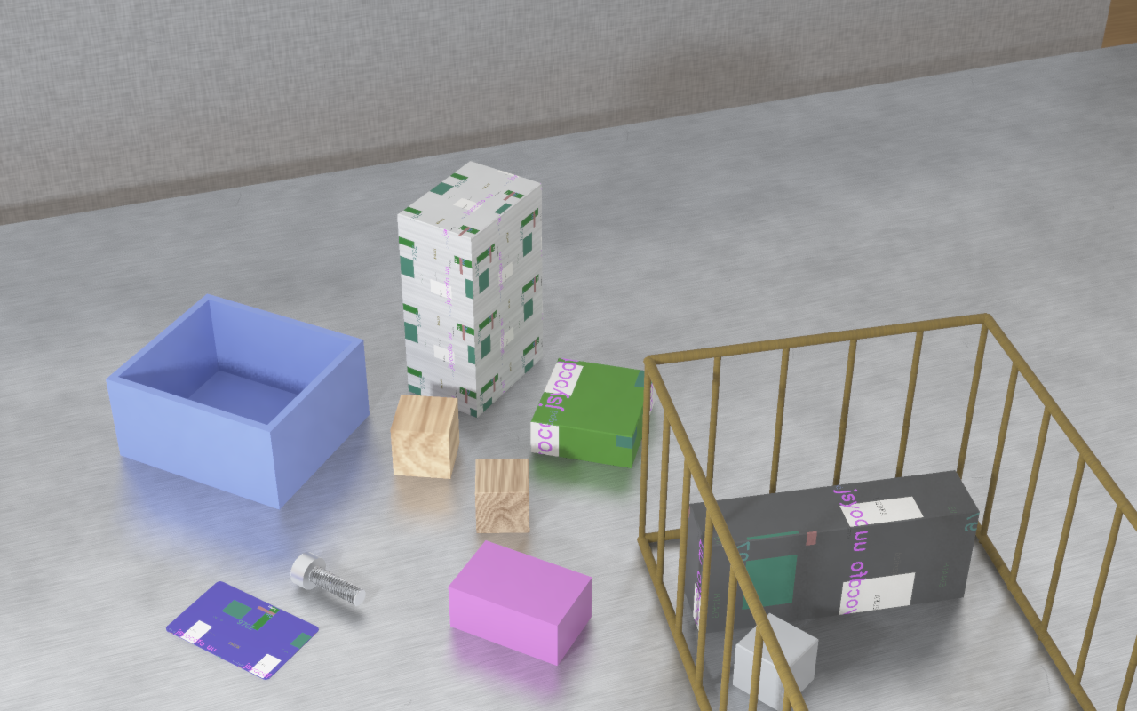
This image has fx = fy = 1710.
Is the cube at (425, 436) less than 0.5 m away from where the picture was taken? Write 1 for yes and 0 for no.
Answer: 0
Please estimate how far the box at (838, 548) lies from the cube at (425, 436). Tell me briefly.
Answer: About 0.31 m.
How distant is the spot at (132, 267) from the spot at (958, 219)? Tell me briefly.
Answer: Just about 0.72 m.
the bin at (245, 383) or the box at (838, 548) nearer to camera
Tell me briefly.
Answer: Looks like the box.
